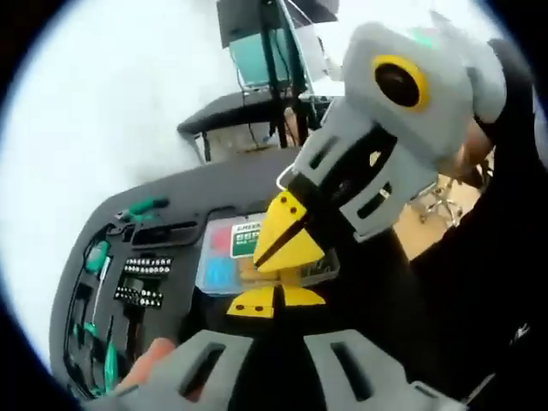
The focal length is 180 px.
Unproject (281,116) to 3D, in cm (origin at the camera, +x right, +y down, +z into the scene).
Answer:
(1.9, -41.4, 78.3)

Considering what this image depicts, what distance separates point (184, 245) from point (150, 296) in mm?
67

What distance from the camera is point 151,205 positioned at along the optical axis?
10.76 inches

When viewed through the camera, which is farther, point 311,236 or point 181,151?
point 181,151

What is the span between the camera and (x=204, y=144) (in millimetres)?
1067

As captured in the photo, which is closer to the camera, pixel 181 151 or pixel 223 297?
pixel 223 297

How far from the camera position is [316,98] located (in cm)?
28.3

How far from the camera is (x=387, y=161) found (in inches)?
3.57

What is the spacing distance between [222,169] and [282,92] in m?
0.578

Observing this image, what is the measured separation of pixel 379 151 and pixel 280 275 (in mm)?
116

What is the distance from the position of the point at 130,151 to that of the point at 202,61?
110.0cm

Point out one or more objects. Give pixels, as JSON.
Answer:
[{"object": "clear parts case", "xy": [224, 254]}, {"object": "toolbox", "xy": [128, 282]}]

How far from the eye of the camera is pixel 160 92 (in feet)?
2.234

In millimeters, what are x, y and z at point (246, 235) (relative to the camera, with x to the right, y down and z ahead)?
(-28, 28, 160)

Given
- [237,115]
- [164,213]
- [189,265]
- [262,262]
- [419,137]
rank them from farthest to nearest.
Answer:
[237,115], [164,213], [189,265], [262,262], [419,137]

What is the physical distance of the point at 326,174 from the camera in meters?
0.108

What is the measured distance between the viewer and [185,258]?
6.11 inches

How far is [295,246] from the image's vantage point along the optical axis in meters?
0.107
